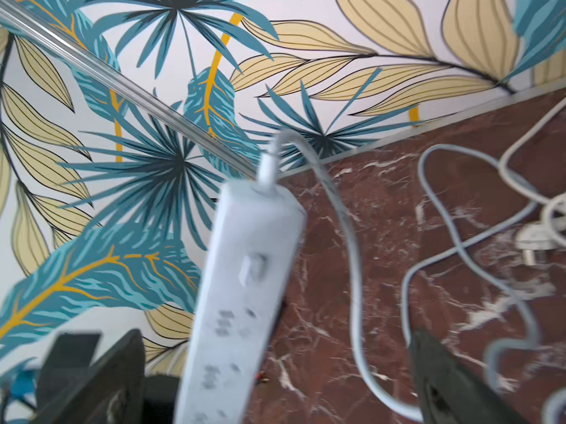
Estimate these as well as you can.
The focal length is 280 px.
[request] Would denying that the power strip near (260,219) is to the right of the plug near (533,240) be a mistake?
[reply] no
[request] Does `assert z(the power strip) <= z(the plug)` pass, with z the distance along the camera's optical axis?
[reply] yes
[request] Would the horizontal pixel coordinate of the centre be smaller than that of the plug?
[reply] yes
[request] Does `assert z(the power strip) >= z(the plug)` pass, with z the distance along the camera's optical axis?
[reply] no
